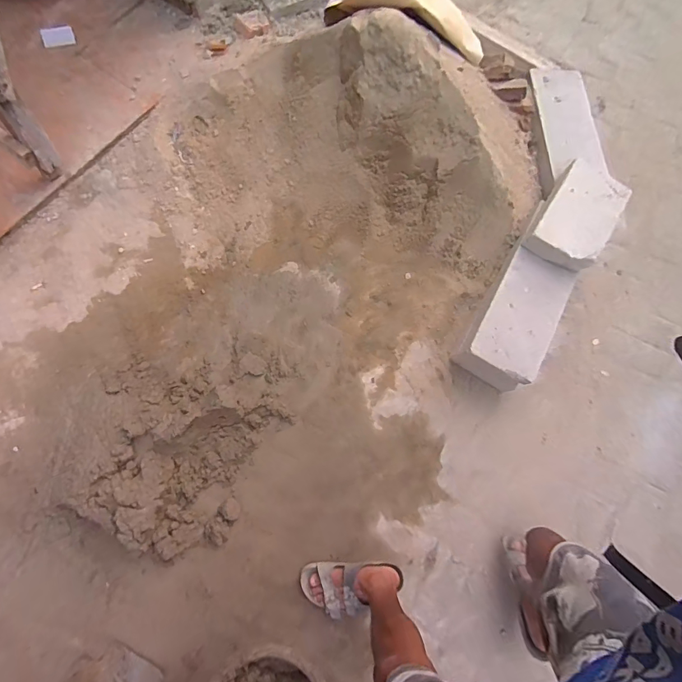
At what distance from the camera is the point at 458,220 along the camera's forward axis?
1374mm

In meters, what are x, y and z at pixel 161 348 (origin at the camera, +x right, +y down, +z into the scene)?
(-0.564, 0.020, 1.267)

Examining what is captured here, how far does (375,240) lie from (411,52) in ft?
1.85

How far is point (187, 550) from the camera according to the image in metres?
1.11

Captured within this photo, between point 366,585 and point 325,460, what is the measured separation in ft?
1.05

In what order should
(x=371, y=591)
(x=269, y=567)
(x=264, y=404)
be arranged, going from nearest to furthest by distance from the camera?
(x=371, y=591) → (x=269, y=567) → (x=264, y=404)

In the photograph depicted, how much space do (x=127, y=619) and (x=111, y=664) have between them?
9.0 cm

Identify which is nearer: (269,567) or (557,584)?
(557,584)

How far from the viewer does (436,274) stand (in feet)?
4.50

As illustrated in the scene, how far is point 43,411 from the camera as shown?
1.13 m

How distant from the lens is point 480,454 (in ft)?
4.04

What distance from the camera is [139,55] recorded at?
1337 millimetres

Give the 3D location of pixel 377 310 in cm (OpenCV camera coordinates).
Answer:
(11.7, -10.4, 135.6)

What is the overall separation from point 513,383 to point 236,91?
4.198 feet

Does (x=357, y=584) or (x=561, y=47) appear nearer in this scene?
(x=357, y=584)

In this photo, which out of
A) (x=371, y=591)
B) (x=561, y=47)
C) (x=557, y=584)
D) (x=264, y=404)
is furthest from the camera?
(x=561, y=47)

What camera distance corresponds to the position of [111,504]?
3.495 ft

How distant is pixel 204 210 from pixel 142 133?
0.33 m

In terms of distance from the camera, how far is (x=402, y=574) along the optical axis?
1.12 metres

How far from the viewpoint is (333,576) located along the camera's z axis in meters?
1.09

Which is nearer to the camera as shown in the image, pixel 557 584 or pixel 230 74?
pixel 557 584

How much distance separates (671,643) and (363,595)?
0.88 metres

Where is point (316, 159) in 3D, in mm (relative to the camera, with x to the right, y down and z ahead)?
(-86, -635, 1402)
